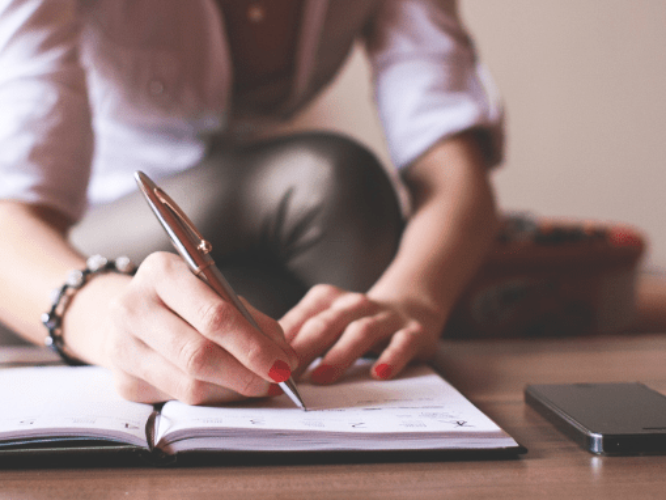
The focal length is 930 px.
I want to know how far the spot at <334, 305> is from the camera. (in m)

0.452 meters

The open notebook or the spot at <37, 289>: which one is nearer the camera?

The open notebook

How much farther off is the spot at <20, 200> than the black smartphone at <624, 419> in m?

0.170 meters

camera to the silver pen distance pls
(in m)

0.372 meters

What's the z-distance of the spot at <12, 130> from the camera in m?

0.541 meters

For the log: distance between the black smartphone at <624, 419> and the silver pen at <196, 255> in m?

0.182 meters

